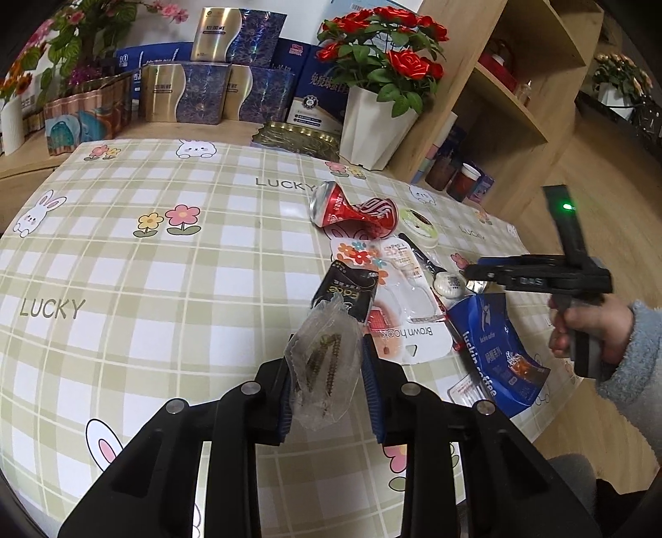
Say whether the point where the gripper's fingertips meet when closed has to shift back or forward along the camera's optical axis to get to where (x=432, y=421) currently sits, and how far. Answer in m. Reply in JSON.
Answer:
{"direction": "back", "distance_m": 0.068}

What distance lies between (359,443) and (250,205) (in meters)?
0.278

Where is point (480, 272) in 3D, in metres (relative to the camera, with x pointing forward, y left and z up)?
(0.247, -0.168, 0.003)

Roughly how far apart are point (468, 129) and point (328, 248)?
0.935 m

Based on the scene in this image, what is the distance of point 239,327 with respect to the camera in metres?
0.191

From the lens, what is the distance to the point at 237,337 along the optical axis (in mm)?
185

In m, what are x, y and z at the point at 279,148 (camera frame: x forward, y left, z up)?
(0.479, 0.105, 0.265)

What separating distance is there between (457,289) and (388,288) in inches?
4.44

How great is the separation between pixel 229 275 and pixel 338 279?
0.330 ft

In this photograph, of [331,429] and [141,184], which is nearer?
[331,429]

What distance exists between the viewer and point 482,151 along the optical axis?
760 millimetres

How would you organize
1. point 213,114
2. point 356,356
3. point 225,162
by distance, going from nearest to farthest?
point 356,356, point 225,162, point 213,114

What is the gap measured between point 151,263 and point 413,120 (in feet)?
1.896

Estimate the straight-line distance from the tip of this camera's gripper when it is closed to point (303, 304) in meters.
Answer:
0.101

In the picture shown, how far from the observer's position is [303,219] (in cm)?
31.2

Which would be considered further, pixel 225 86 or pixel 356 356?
pixel 225 86

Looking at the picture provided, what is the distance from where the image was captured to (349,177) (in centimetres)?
44.6

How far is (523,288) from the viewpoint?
19.2 centimetres

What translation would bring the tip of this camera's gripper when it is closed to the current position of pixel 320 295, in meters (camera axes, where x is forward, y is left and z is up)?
(0.087, 0.008, 0.017)

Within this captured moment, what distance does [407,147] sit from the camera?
22.05 inches

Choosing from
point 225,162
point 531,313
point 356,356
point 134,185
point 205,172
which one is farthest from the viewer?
point 531,313

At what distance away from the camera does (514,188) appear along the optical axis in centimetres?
65.7

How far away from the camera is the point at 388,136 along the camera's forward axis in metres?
0.503

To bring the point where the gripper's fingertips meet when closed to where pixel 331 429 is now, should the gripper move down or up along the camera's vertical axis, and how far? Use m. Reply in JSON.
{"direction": "down", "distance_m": 0.077}

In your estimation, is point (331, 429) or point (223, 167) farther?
point (223, 167)

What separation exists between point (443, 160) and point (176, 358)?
2.555ft

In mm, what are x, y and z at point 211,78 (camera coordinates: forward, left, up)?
(418, 279, 464)
